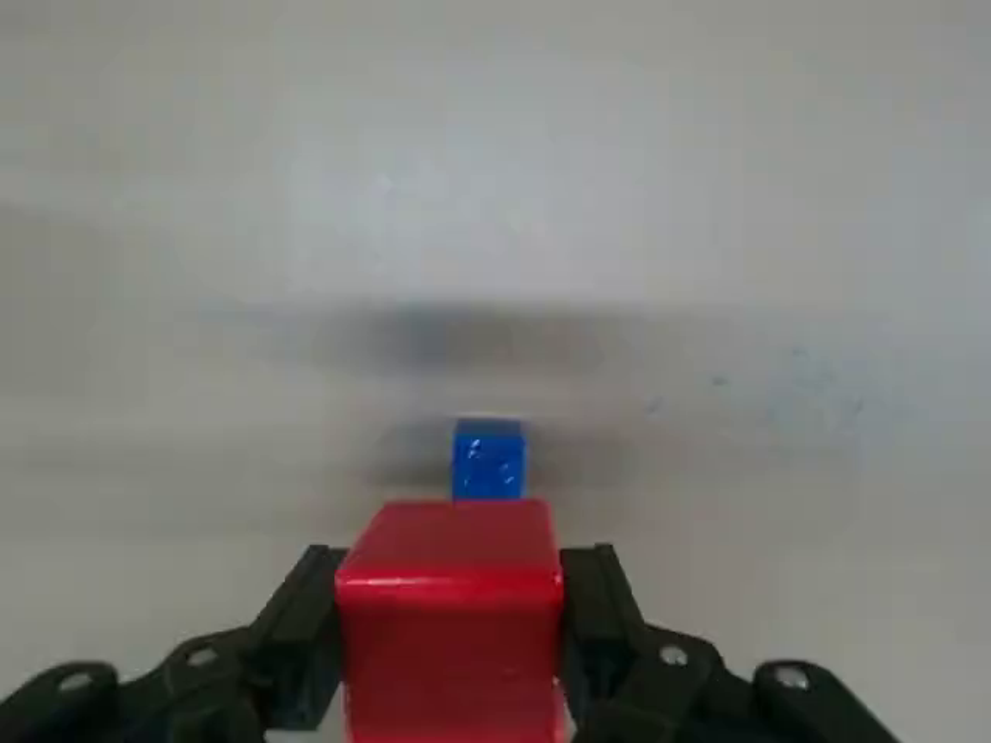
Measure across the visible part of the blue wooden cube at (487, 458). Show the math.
True size: about 3.2 cm
Edge pixels: (452, 458), (525, 458)
Apparent size = 525 - 452 = 73 px
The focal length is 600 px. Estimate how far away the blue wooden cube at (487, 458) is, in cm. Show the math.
Distance = focal length * true size / apparent size = 600 * 3.2 / 73 = 26.3 cm
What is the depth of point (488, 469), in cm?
26.5
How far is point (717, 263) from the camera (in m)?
0.288
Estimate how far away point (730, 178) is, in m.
0.281
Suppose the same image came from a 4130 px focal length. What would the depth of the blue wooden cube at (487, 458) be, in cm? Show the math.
Distance = focal length * true size / apparent size = 4130 * 3.2 / 73 = 181.0 cm
